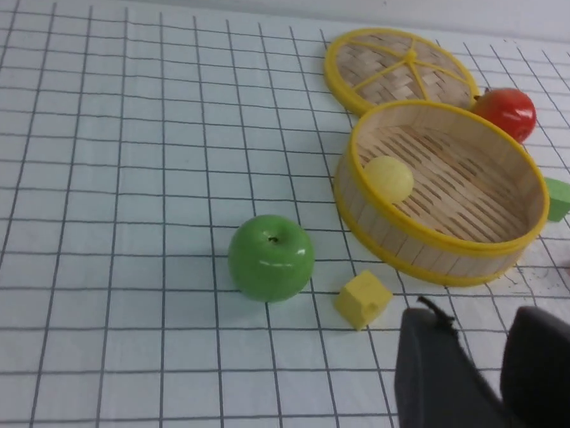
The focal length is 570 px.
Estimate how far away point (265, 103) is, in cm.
73.8
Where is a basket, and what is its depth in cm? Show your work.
Position in the image: (414, 251)
Opposite edges: (344, 153), (539, 235)
Apparent size = √((539 - 344)² + (235 - 153)²) = 212 px
Actual size ≈ 20.9 cm
Depth = focal length · actual size / apparent size = 570 · 20.9 / 212 = 56.2 cm
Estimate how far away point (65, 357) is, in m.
0.47
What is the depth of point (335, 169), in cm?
67.7
